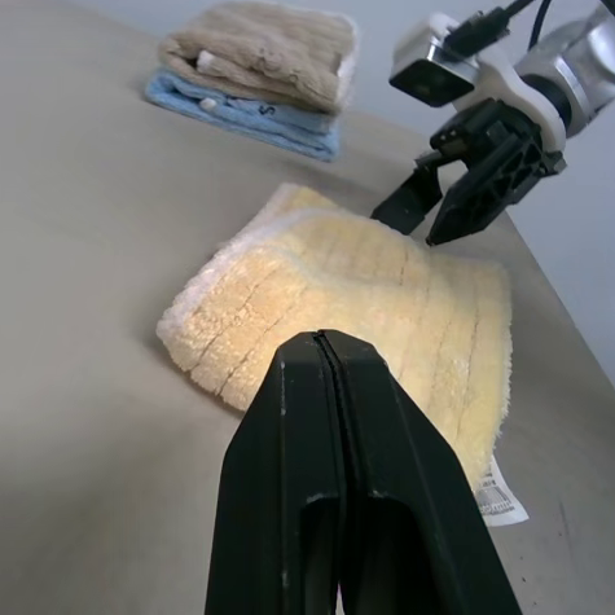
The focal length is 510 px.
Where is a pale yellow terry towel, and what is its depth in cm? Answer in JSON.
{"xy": [421, 316], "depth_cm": 20.9}
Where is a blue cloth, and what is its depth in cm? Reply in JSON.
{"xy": [297, 130], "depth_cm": 40.2}
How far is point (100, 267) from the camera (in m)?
0.208
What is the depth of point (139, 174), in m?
0.290
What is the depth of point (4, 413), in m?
0.143
